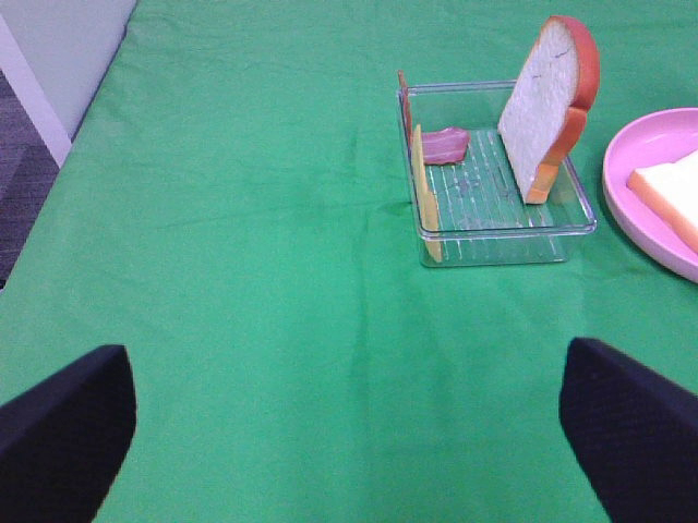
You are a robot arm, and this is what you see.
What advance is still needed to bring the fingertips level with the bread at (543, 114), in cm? 34.9 cm
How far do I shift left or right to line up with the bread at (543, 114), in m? 0.167 m right
